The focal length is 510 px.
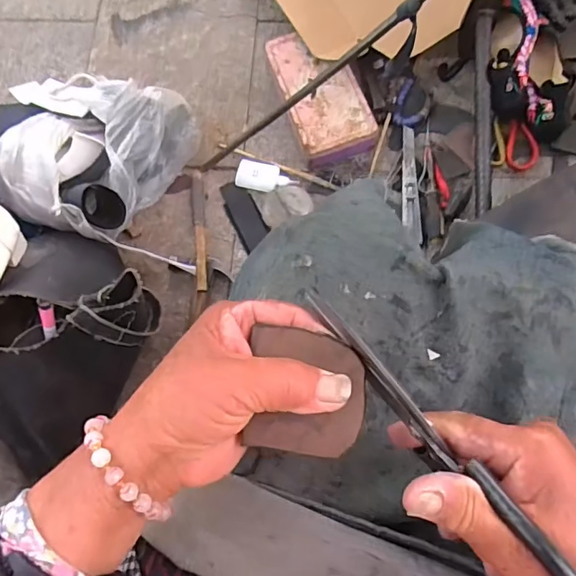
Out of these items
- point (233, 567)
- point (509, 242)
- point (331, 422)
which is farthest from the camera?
point (509, 242)

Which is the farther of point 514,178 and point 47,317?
point 514,178

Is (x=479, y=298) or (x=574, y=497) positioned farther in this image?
(x=479, y=298)

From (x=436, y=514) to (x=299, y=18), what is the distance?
80.0 cm

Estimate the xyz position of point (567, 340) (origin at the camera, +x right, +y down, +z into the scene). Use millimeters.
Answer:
(177, 33, 322)

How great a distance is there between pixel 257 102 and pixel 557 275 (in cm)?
61.0

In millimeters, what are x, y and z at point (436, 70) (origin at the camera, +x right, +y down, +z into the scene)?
(236, -345, 805)

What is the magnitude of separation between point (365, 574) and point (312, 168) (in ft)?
1.984

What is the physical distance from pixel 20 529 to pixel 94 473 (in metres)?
0.040

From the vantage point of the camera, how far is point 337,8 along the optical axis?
79.1cm

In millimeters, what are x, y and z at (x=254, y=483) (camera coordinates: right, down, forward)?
(-19, 114, 297)

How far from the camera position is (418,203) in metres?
0.756

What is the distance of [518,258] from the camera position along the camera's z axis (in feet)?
1.132

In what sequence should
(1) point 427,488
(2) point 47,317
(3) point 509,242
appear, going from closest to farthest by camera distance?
(1) point 427,488 < (3) point 509,242 < (2) point 47,317

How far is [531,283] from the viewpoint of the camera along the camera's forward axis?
1.091ft

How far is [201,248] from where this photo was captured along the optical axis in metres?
0.743

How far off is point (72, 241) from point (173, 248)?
14.7 cm

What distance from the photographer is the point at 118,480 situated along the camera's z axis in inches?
8.89

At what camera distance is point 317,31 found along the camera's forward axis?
31.74 inches

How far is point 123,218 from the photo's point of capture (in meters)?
0.685

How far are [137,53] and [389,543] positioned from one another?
2.755 feet

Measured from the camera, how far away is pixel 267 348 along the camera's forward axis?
0.822 feet

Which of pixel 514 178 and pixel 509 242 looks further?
pixel 514 178
